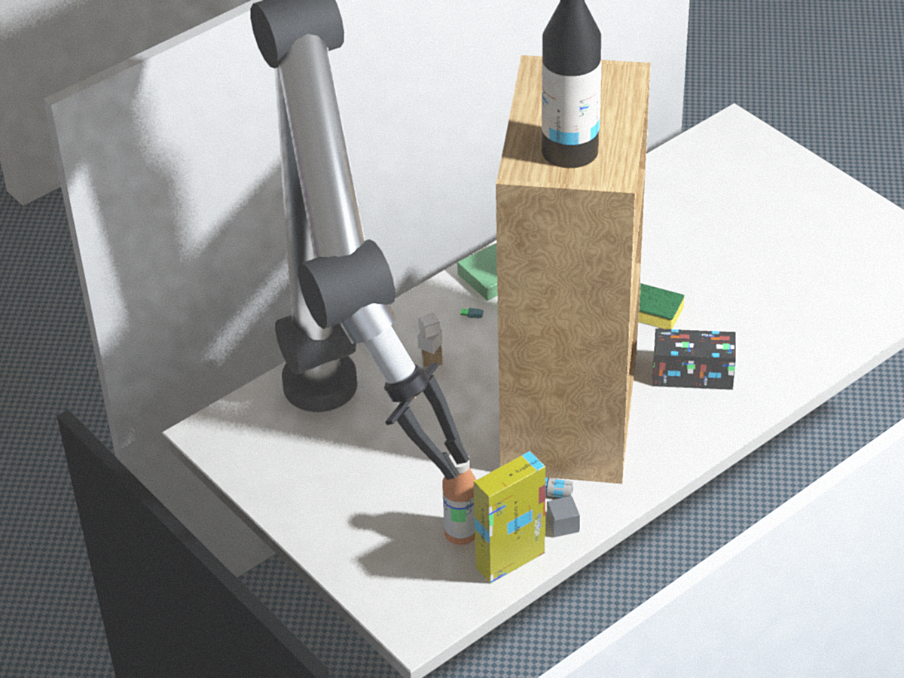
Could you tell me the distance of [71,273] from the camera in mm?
4400

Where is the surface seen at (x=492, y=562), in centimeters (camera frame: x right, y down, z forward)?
(5.7, 31.5, 294.9)

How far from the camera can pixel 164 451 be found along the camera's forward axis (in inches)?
136.31

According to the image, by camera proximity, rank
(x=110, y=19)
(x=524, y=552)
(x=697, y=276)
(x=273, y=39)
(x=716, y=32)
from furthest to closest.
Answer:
(x=716, y=32), (x=110, y=19), (x=697, y=276), (x=524, y=552), (x=273, y=39)

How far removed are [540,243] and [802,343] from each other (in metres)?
0.688

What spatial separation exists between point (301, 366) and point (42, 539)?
0.937 m

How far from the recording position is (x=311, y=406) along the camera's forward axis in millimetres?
3224

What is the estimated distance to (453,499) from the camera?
2.968 m

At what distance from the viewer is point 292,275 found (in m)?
3.070

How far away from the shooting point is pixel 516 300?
2884 millimetres

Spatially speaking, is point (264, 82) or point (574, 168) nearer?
point (574, 168)

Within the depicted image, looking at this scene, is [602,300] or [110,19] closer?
[602,300]

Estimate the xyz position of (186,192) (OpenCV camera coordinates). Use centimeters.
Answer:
(-40.3, -22.3, 317.3)

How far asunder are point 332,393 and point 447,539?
0.324 m

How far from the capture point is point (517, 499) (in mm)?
2896

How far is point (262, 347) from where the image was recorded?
137.27 inches

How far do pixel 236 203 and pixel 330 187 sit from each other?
617 mm
